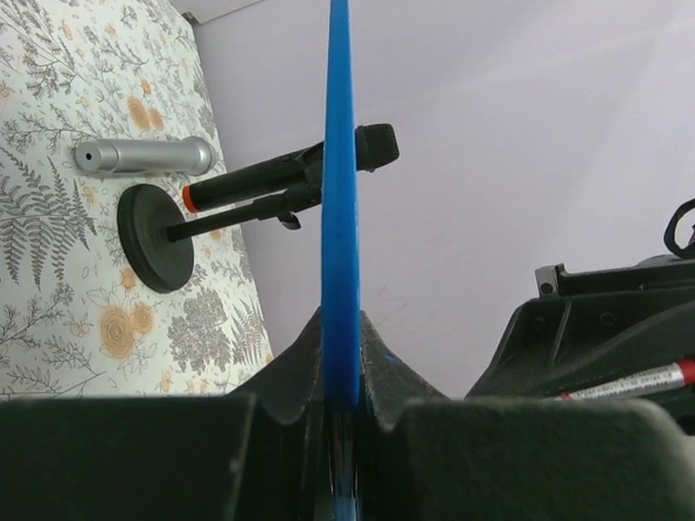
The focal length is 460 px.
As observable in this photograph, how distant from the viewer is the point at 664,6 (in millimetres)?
716

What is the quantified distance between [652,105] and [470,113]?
0.931ft

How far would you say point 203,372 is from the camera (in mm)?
512

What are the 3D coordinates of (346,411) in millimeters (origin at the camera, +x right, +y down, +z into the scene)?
(0, 30, 91)

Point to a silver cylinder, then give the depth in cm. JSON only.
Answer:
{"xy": [147, 158], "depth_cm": 45.1}

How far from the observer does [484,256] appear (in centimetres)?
75.7

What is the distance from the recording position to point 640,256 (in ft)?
2.376

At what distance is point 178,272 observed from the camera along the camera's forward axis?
481mm

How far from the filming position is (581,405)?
3.4 cm

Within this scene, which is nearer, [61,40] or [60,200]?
[60,200]

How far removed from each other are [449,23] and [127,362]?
706 mm

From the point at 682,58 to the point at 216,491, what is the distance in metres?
0.928

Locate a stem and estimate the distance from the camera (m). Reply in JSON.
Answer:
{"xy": [68, 221], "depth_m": 0.360}

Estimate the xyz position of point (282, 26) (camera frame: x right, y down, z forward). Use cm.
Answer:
(-11.4, -41.0, 80.0)

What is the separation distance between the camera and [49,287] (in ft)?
1.062

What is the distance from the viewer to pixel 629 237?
2.390 feet

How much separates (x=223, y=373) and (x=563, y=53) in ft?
2.336

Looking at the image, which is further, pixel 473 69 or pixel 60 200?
pixel 473 69

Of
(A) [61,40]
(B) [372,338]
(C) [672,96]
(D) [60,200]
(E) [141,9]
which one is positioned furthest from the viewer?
(C) [672,96]

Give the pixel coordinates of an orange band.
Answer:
[188, 199]
